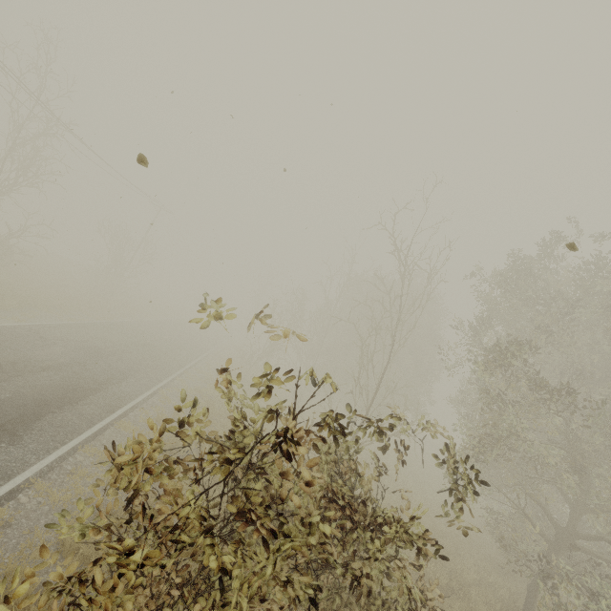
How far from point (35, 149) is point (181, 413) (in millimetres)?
18748

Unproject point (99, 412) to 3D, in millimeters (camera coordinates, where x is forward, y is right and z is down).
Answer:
(11000, -7408, 3867)

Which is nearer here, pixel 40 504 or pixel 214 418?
pixel 40 504

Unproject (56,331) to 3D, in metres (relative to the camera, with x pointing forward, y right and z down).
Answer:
(16.30, -13.27, 1.40)

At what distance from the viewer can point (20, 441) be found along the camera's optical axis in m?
7.92

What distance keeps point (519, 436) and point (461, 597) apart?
607 cm

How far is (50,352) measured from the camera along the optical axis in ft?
44.0

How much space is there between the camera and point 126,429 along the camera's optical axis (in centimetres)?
1104

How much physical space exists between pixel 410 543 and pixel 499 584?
15024 mm

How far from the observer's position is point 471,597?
1083 cm

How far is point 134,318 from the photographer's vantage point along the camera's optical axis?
2948 centimetres

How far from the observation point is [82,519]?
2.67 m

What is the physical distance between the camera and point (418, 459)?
1140 inches

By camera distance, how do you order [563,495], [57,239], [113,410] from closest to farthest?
[113,410], [563,495], [57,239]

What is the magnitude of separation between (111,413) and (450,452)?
11.8 metres

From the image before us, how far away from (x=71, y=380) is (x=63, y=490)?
19.6ft

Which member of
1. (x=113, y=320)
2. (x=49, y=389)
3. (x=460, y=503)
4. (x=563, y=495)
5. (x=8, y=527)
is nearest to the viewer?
(x=460, y=503)

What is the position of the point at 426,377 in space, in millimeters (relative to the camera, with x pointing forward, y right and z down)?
(27156, 10735, 6407)

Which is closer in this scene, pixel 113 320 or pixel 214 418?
pixel 214 418

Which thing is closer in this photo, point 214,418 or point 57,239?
point 214,418

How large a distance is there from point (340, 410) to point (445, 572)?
855 inches
